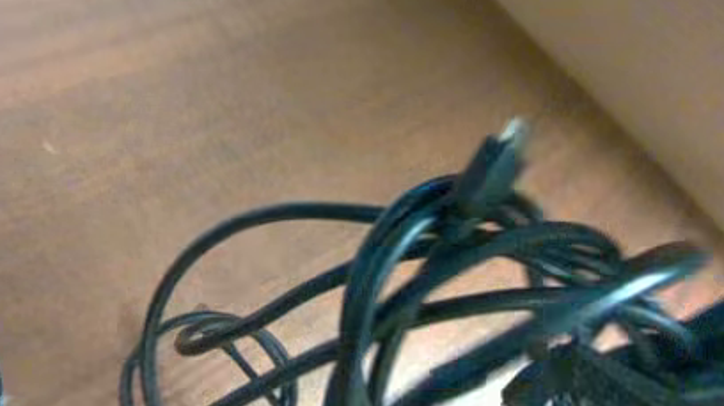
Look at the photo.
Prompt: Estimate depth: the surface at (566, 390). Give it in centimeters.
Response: 10.1 centimeters.

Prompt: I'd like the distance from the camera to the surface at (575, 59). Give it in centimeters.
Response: 87.8 centimeters.

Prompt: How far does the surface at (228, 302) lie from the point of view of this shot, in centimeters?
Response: 45.3 centimeters.

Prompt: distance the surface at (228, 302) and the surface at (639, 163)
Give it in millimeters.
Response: 630 millimeters.

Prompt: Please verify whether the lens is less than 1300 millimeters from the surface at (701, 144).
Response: Yes.

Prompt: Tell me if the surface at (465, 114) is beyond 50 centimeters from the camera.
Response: Yes.

